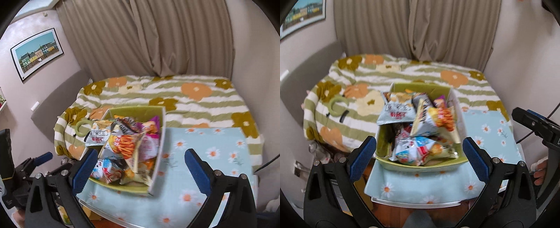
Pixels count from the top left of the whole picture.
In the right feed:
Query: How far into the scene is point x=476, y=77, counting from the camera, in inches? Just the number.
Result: 44.3
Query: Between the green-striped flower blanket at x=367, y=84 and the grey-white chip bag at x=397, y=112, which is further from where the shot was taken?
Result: green-striped flower blanket
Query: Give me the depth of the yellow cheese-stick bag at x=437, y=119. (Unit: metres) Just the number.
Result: 0.251
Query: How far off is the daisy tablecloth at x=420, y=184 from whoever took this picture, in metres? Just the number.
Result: 0.284
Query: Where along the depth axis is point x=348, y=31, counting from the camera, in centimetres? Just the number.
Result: 90.8
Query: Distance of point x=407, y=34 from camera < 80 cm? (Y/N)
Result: N.
